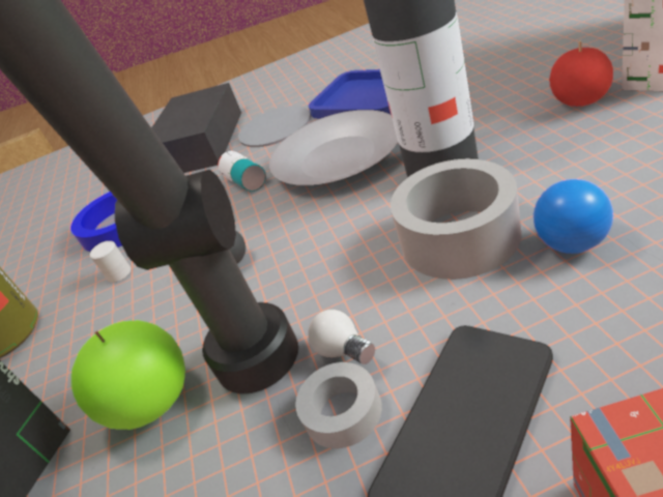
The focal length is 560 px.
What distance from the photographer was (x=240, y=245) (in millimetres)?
539

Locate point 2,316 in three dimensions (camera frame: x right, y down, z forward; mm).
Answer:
(-312, 64, 536)

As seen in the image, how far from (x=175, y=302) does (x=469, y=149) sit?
0.322 meters

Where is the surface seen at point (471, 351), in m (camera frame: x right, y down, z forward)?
(0.096, 0.071, 0.384)

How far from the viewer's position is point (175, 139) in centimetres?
71.9

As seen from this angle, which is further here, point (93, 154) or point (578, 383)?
point (578, 383)

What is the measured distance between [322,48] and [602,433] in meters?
0.852

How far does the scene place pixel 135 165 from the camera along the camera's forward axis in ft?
0.982

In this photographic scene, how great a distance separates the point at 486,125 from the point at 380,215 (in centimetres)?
17.7

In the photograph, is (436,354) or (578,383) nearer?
(578,383)

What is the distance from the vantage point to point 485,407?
1.145 ft

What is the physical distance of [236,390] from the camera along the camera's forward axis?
42.0cm

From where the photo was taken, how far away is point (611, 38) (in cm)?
69.3

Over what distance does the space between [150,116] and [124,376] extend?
0.676 m

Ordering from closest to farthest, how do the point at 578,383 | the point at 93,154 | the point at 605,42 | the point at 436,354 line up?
1. the point at 93,154
2. the point at 578,383
3. the point at 436,354
4. the point at 605,42

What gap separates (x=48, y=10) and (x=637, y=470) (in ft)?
1.046

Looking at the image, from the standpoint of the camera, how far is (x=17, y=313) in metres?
0.549

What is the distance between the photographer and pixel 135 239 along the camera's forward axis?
341 mm

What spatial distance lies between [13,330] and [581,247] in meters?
0.516

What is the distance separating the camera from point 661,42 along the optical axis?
54.3 centimetres

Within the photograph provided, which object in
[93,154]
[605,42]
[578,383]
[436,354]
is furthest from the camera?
[605,42]

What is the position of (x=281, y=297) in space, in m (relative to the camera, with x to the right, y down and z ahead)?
(-0.045, 0.044, 0.499)
